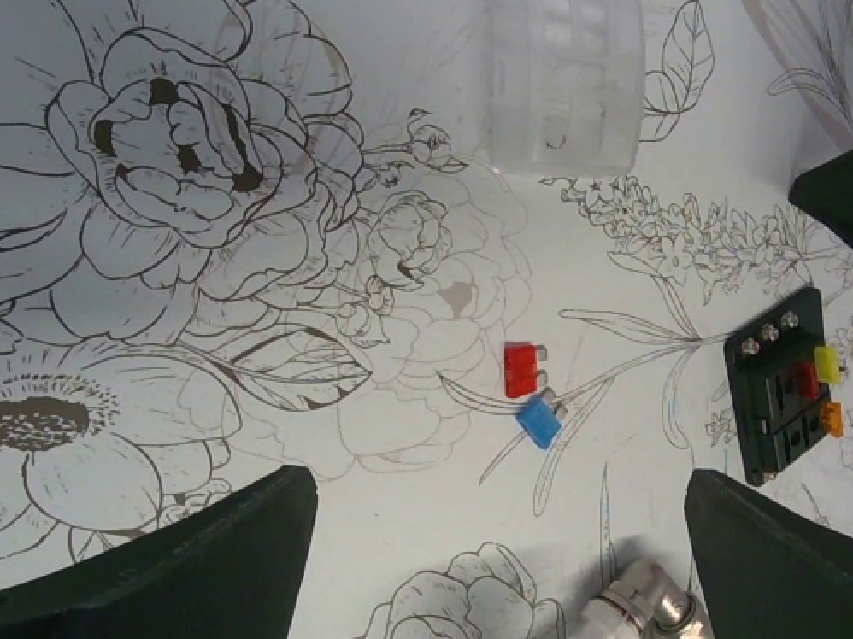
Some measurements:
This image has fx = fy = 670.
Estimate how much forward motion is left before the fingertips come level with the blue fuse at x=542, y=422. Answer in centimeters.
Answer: about 8.0 cm
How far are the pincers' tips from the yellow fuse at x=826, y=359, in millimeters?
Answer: about 236 mm
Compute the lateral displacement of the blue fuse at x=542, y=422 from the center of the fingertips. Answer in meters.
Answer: right by 0.020 m
